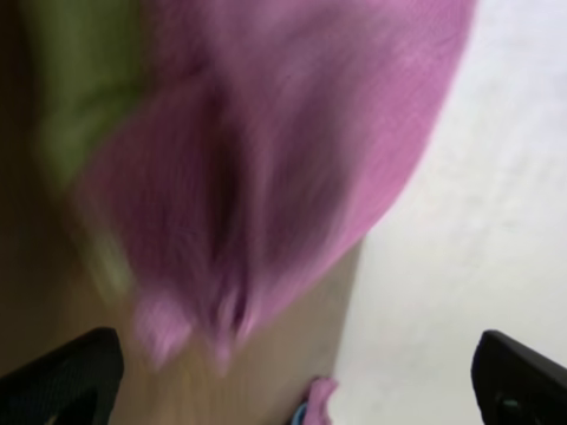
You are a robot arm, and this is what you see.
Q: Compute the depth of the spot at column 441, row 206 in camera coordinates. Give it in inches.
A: 18.8
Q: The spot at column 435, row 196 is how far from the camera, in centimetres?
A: 47.1
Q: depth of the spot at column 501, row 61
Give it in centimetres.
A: 34.5
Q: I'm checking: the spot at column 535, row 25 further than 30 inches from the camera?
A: Nope.
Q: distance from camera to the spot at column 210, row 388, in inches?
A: 11.8
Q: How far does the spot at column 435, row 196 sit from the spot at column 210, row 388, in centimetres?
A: 33.8
